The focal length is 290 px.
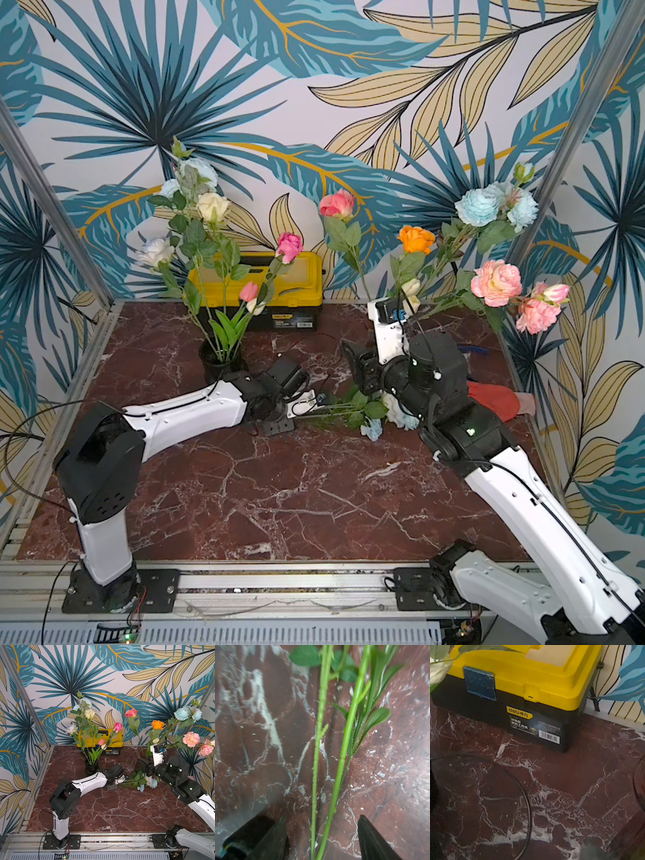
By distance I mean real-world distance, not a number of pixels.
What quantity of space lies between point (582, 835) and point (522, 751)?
0.180 meters

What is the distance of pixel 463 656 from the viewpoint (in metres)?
0.499

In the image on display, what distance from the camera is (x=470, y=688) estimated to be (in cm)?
52.4

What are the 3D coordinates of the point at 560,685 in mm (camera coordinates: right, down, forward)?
(35, -101, 454)

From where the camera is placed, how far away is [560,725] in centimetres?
51.6

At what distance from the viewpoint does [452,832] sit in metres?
0.490

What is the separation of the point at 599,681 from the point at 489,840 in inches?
14.64

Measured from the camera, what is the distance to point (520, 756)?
0.579 meters

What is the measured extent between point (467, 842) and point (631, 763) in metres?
0.323

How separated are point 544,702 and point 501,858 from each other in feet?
0.769

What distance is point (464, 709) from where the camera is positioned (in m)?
0.611

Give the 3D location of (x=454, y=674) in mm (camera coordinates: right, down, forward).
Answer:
(-160, -139, 518)

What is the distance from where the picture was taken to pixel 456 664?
49.8cm

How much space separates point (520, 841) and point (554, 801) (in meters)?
0.087

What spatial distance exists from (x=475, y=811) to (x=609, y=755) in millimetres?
270

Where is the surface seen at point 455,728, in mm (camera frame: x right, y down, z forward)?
(-185, -51, 621)

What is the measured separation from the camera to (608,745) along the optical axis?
0.599 meters

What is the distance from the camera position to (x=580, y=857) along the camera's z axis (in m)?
0.106
